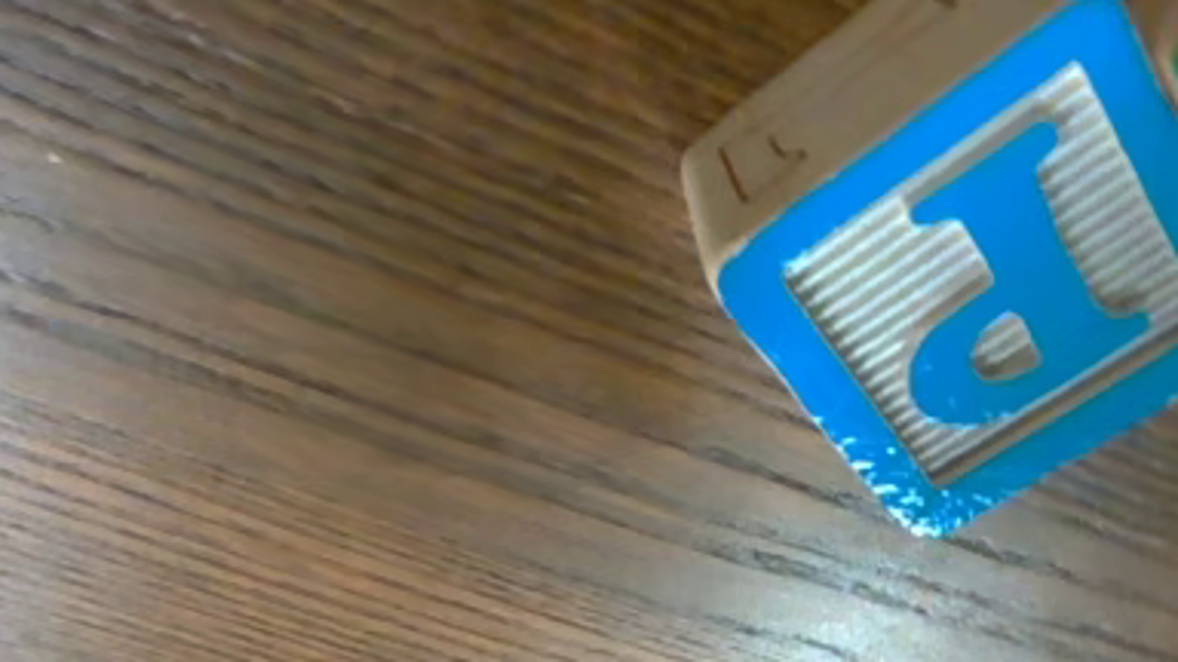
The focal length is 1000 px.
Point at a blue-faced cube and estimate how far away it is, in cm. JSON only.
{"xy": [977, 268], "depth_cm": 6.7}
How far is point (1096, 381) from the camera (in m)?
0.071
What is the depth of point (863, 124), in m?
0.066
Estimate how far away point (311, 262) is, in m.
0.097
